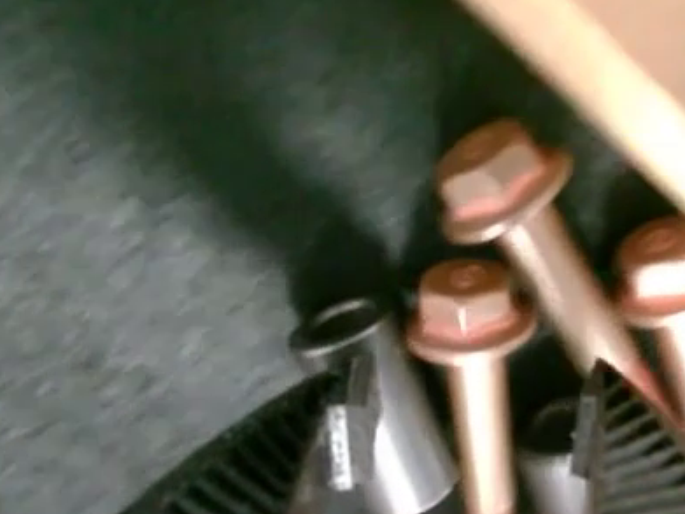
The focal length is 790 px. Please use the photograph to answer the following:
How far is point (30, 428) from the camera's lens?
12.4 cm

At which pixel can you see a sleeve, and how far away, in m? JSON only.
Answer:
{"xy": [391, 446], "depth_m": 0.114}

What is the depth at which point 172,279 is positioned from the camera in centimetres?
11.4

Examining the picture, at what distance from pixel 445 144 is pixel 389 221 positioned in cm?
1.3

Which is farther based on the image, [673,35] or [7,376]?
[7,376]

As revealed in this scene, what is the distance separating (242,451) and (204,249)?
29 millimetres

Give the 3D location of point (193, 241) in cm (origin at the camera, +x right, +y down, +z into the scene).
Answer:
(-2.0, -0.2, 11.2)

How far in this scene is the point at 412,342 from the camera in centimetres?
11.1

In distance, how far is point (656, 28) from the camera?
100mm

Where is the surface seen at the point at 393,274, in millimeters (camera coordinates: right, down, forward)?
(7, 2, 113)

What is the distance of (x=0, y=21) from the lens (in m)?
0.102

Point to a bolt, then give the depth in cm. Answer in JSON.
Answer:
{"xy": [470, 376], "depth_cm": 10.9}

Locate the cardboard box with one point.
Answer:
[619, 113]

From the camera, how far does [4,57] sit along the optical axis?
0.103m

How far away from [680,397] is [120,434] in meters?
0.085

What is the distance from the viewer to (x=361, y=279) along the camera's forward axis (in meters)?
0.113

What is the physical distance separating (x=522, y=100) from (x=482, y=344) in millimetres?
33

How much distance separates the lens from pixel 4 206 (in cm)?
11.1
